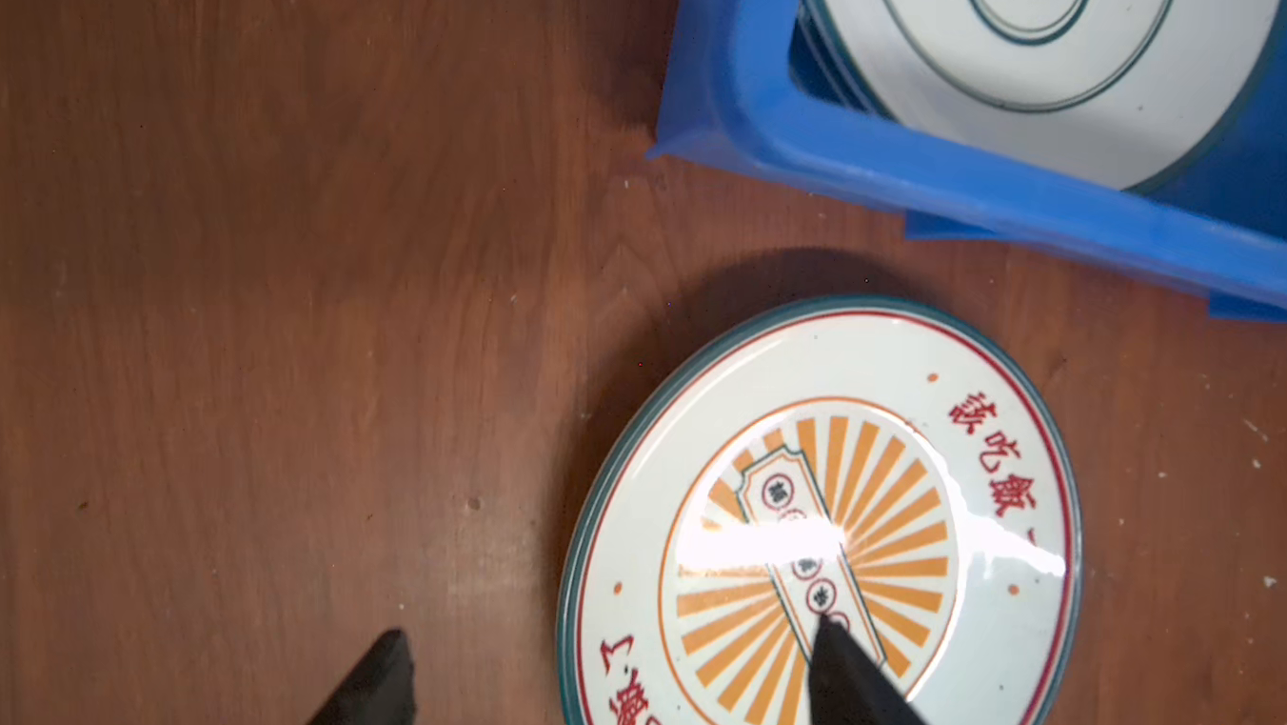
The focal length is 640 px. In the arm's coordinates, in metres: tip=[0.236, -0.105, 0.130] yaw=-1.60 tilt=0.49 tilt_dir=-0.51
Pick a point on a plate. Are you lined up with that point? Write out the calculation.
Plate: at (837, 474)
Where the gripper would land: (522, 442)
Error right in the image: about 0.112 m
Error up in the image: about -0.017 m
Image right, in the arm's axes = (cos(yaw), sin(yaw)) = (cos(-1.60), sin(-1.60)) = (-0.029, -1.000)
Image up, in the arm's axes = (-sin(yaw), cos(yaw)) = (1.000, -0.029)
Move = error right * image right + error up * image up = 0.112 * (-0.029, -1.000) + (-0.017) * (1.000, -0.029) = (-0.020, -0.112) m
Goal = tip + move = (0.236, -0.105) + (-0.020, -0.112) = (0.216, -0.217) m
Distance to move = sqrt((-0.020)^2 + (-0.112)^2) = 0.114 m
Lined up (within 0.02 m)? 0.114 >= 0.02, so no
